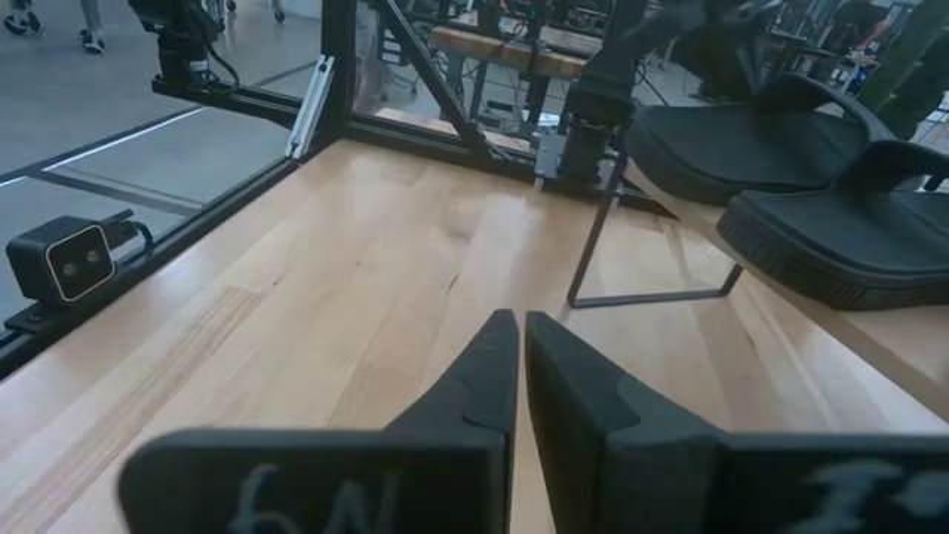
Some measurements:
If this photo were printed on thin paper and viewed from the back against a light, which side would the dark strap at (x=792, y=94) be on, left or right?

Left

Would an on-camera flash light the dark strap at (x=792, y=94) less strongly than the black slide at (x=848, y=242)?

Yes

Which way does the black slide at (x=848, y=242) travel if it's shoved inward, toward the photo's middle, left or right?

Left

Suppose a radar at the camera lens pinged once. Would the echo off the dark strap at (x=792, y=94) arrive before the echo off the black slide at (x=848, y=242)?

No

